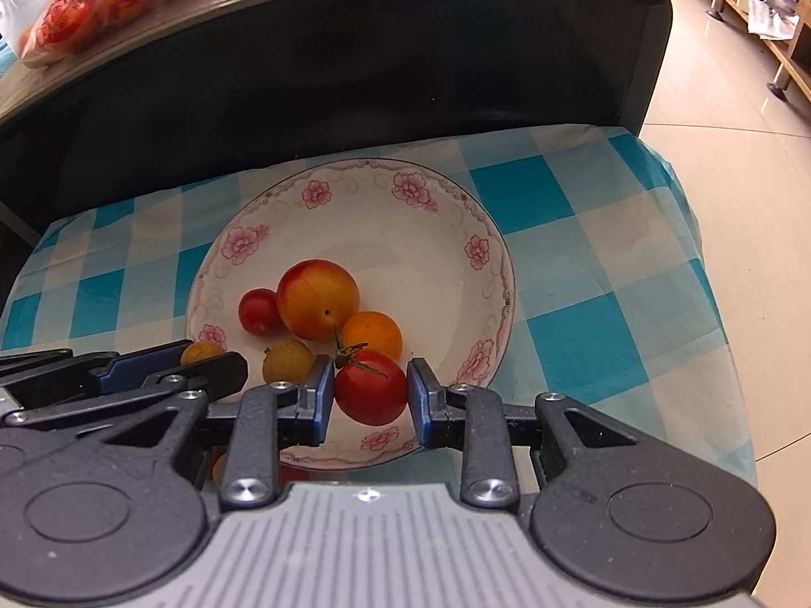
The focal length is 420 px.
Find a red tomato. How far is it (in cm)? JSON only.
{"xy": [371, 395], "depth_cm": 12.8}
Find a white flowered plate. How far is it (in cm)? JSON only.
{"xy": [427, 258], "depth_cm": 23.8}
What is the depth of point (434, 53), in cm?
22.6
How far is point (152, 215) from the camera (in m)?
0.322
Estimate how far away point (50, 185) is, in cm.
31.2
